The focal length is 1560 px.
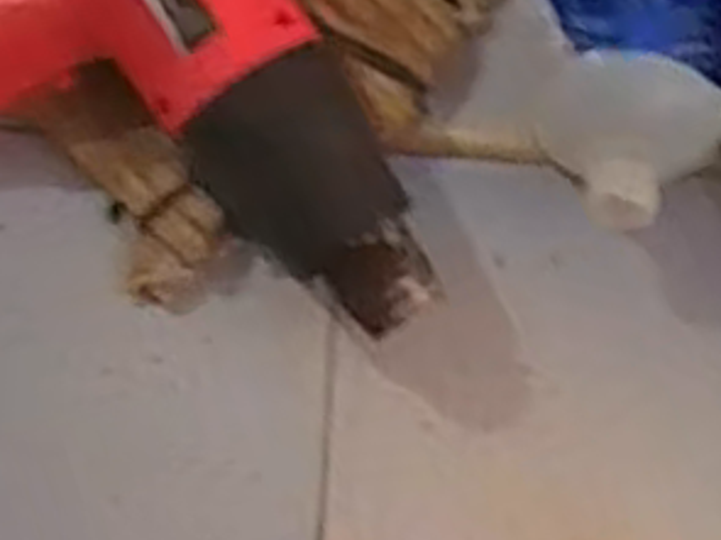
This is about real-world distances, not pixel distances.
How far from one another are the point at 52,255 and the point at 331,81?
14.3cm

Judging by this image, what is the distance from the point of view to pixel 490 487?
62.3 cm

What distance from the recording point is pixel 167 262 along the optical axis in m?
0.633

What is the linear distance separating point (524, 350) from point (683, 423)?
0.224 ft

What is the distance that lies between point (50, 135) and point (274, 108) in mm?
121

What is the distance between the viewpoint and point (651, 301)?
2.130 ft

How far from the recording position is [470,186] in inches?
26.00

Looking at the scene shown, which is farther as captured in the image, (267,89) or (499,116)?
(499,116)

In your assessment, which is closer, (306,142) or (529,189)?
(306,142)

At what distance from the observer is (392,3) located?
2.187 feet

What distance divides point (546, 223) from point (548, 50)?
7.8cm

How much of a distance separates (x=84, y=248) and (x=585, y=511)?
0.226 metres

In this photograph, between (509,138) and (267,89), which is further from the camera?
(509,138)

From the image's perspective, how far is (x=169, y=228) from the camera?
630 mm

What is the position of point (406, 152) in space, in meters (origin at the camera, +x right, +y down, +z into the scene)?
(0.019, -0.049, 0.657)

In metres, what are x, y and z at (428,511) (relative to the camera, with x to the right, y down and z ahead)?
(0.026, 0.094, 0.618)

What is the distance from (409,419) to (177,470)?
95mm

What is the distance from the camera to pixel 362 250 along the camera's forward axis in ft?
1.935

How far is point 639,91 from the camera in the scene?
61.8cm

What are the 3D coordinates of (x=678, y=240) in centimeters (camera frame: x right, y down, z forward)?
(13.1, -1.2, 65.6)

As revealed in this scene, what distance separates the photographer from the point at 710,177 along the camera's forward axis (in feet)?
2.172
